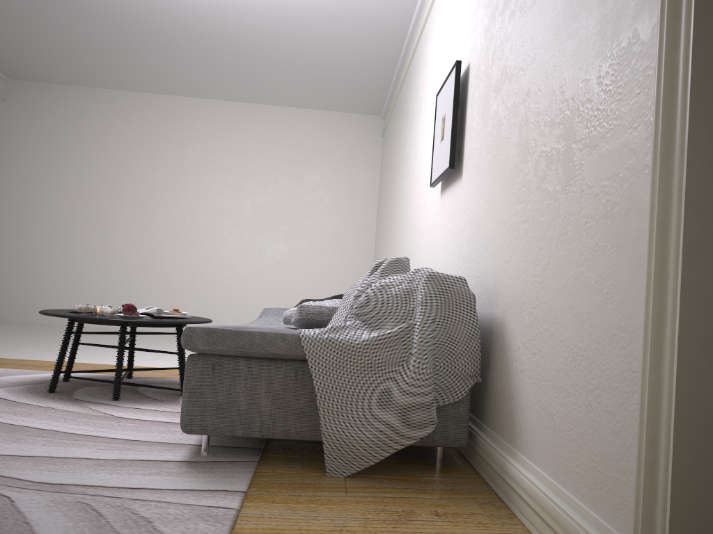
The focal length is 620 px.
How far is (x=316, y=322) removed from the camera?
10.0ft

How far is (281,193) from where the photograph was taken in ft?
27.9

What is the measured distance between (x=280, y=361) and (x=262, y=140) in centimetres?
669

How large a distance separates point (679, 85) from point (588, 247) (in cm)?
49

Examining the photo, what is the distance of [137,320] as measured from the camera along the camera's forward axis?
3.22 metres

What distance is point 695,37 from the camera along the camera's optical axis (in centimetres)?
118

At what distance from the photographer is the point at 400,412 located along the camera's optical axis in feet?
7.10

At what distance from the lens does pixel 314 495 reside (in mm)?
1977

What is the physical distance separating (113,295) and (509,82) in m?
7.17

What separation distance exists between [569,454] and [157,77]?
752 cm

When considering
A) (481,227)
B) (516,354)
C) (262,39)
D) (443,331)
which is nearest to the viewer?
(516,354)

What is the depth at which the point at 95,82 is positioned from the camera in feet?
26.5

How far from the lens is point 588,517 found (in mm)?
1448

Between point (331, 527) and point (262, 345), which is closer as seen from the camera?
point (331, 527)

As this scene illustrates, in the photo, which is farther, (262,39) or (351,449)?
(262,39)

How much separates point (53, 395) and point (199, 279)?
5.18 metres

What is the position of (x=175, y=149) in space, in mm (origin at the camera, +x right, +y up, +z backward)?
(-2803, 1614, -8390)

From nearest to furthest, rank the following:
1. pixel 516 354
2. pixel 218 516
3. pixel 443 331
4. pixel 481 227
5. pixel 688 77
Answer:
pixel 688 77 → pixel 218 516 → pixel 516 354 → pixel 443 331 → pixel 481 227

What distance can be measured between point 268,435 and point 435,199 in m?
2.12

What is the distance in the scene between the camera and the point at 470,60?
3.21m

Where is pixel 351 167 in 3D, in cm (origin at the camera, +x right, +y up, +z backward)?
(-41, 140, -860)

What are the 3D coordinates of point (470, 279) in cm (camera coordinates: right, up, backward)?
(41, -6, -283)

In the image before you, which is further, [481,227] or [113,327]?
[113,327]
